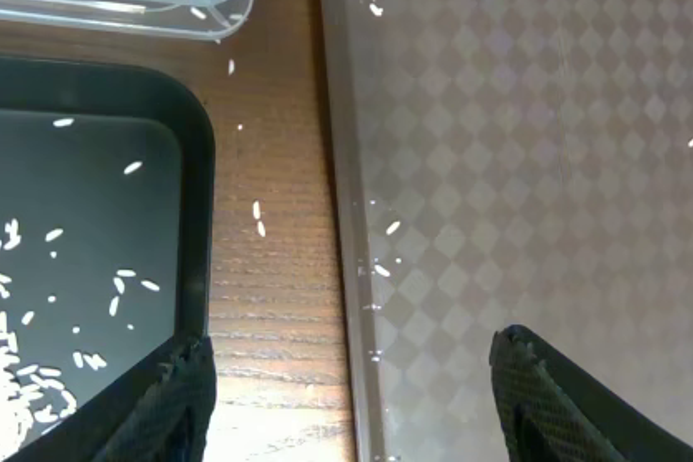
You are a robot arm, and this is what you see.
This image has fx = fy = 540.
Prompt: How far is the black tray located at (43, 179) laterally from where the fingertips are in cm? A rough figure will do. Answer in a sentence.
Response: It comes to 11 cm to the left.

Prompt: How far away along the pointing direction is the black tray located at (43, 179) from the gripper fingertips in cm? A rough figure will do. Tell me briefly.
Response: About 10 cm along the axis.

